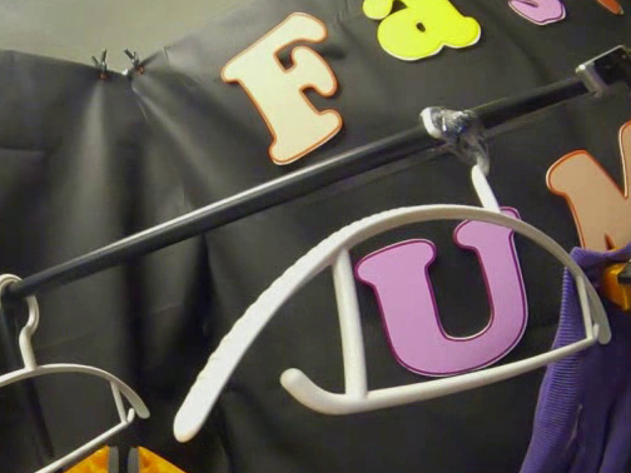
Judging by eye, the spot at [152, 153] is 837 mm from the camera.
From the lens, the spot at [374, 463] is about 718 mm away.
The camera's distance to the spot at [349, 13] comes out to 705 mm.
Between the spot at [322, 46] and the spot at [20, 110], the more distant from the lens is the spot at [322, 46].
